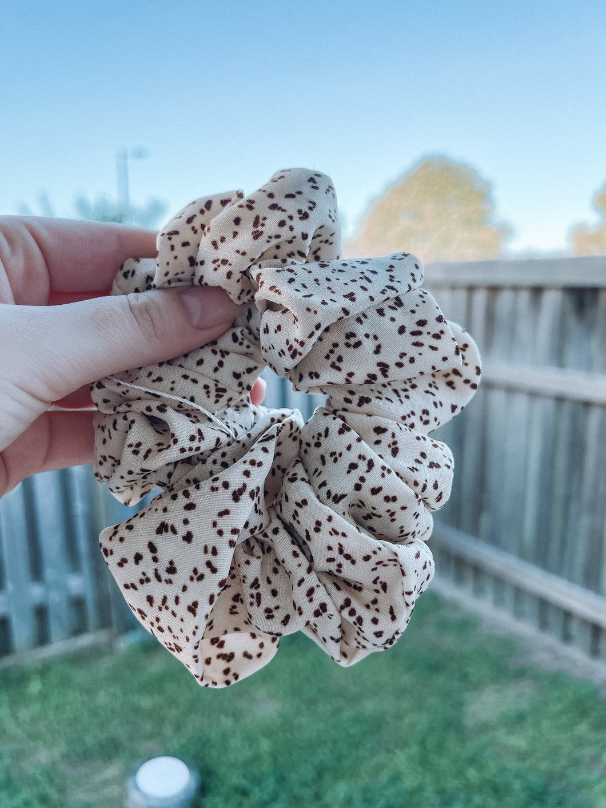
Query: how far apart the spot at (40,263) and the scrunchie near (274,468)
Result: approx. 11.4 cm
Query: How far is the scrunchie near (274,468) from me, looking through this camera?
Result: approx. 23.2 cm
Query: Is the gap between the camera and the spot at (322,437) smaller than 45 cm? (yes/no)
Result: yes
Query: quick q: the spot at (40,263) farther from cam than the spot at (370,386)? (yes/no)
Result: yes
